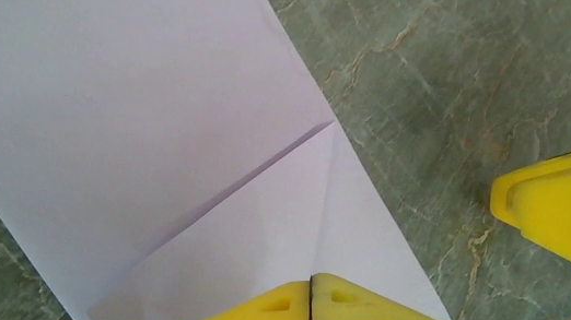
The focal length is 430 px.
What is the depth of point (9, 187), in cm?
10.4
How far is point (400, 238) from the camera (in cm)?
16.0
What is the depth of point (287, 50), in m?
0.150
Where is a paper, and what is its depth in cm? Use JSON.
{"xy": [144, 94], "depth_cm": 12.4}
